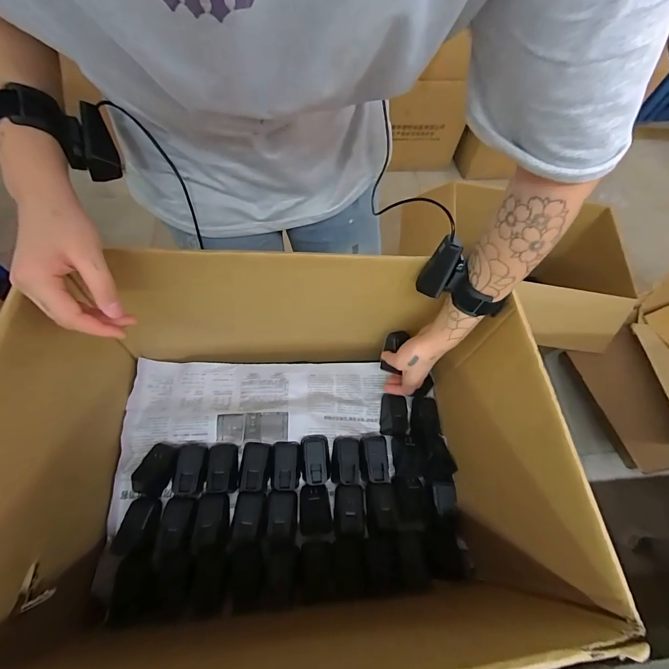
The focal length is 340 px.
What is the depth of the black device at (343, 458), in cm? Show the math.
Edges: (345, 437), (345, 485)
Real span ~ 7.2 cm
Span in the image = 485 - 437 = 48 px
Depth = focal length * real span / span in the image = 340 * 7.2 / 48 = 51.0 cm
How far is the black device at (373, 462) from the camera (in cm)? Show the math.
Edges: (373, 435), (377, 483)
Real span ~ 7.2 cm
Span in the image = sqrt((377 - 373)**2 + (483 - 435)**2) = 48 px
Depth = focal length * real span / span in the image = 340 * 7.2 / 48 = 51.0 cm
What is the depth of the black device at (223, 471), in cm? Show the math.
Edges: (223, 443), (221, 492)
Real span ~ 7.1 cm
Span in the image = sqrt((223 - 221)**2 + (492 - 443)**2) = 49 px
Depth = focal length * real span / span in the image = 340 * 7.1 / 49 = 49.3 cm
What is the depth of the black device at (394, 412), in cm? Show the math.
Edges: (394, 395), (394, 436)
Real span ~ 6.7 cm
Span in the image = 436 - 395 = 41 px
Depth = focal length * real span / span in the image = 340 * 6.7 / 41 = 55.6 cm
